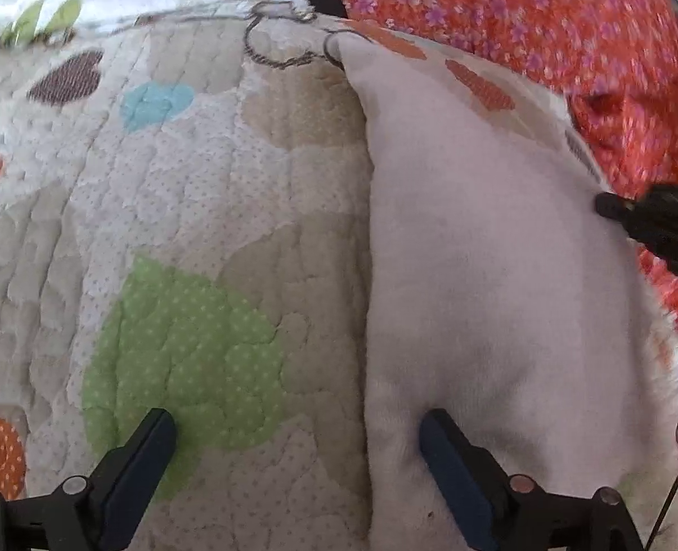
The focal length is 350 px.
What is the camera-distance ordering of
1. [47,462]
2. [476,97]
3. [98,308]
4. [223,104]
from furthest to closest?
[476,97], [223,104], [98,308], [47,462]

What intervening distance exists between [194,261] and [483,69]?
0.430m

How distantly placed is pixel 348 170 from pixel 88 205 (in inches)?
5.42

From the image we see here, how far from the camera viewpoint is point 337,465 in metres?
0.113

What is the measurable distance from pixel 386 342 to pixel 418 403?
2.6 centimetres

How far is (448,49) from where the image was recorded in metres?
0.370

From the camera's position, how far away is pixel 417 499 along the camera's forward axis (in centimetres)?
9.9

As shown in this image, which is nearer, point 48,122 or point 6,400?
point 6,400

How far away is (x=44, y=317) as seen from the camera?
0.107 m

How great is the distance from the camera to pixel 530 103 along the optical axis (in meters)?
0.366

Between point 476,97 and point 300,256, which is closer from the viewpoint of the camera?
point 300,256

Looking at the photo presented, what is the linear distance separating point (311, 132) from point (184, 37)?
0.558ft

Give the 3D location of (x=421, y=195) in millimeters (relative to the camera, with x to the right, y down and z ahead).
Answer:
(36, -35, 145)

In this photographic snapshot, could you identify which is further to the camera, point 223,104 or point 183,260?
point 223,104

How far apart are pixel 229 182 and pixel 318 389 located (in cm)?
10.8

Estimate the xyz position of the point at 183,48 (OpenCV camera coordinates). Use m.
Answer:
(-0.118, -0.192, 0.218)

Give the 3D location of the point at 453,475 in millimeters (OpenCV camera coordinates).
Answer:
(33, 53, 80)

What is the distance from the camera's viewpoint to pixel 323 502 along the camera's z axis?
0.105 m

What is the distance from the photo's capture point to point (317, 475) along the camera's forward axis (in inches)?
4.31

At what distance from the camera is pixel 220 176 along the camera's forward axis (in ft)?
0.535

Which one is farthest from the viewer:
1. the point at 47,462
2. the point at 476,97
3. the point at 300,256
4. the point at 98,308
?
the point at 476,97

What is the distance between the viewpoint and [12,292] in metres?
0.106

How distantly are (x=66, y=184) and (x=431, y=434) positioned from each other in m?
0.208
